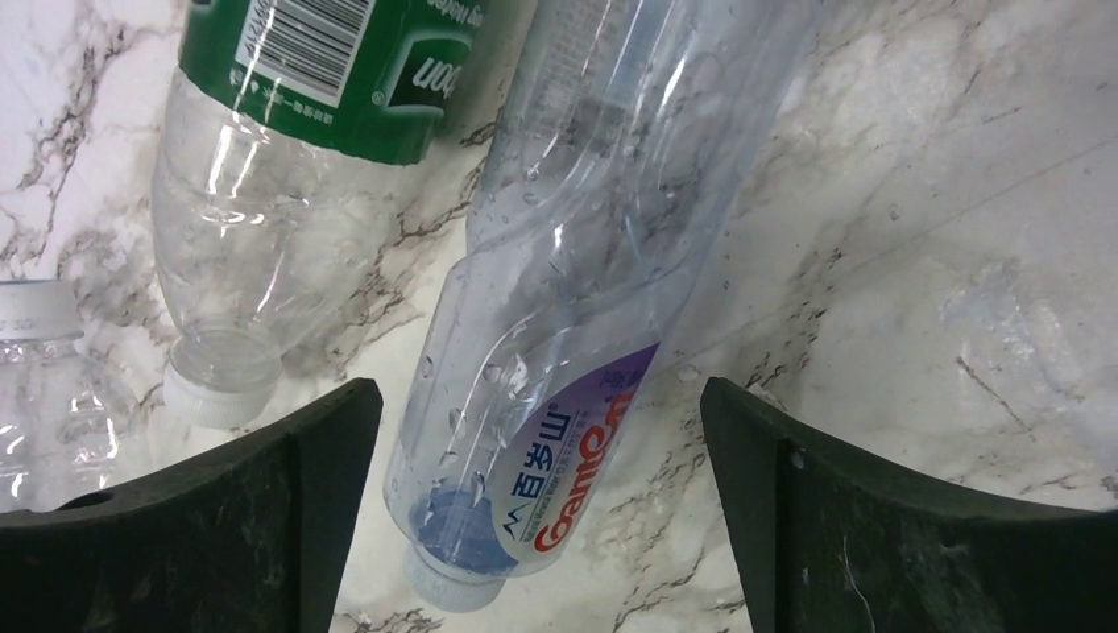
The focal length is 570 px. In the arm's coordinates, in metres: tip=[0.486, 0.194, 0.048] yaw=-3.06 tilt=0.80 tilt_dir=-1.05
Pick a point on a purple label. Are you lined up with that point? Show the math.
Purple label: at (557, 454)
Where the gripper would land if it went straight down: (537, 390)
Offset right in the image ≈ 0.014 m
Offset up in the image ≈ -0.007 m
Image right, in the arm's axes = (cos(yaw), sin(yaw)) = (cos(-3.06), sin(-3.06)) = (-0.997, -0.082)
Image up, in the arm's axes = (-sin(yaw), cos(yaw)) = (0.082, -0.997)
Move = offset right · image right + offset up · image up = 0.014 · (-0.997, -0.082) + (-0.007) · (0.082, -0.997) = (-0.015, 0.006) m
Target = tip + move = (0.486, 0.194) + (-0.015, 0.006) = (0.471, 0.200) m
Distance to move = √((-0.015)² + 0.006²) = 0.016 m
Lined up (within 0.02 m)? 0.016 < 0.02, so yes
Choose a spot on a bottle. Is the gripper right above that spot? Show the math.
Bottle: at (650, 85)
Where the gripper would land if it went straight down: (537, 390)
Offset right in the image ≈ 0.021 m
Offset up in the image ≈ 0.079 m
Image right, in the arm's axes = (cos(yaw), sin(yaw)) = (cos(-3.06), sin(-3.06)) = (-0.997, -0.082)
Image up, in the arm's axes = (-sin(yaw), cos(yaw)) = (0.082, -0.997)
Move = offset right · image right + offset up · image up = 0.021 · (-0.997, -0.082) + 0.079 · (0.082, -0.997) = (-0.014, -0.080) m
Target = tip + move = (0.486, 0.194) + (-0.014, -0.080) = (0.472, 0.114) m
Distance to move = √((-0.014)² + (-0.080)²) = 0.081 m
Lined up (within 0.02 m)? 0.081 ≥ 0.02, so no
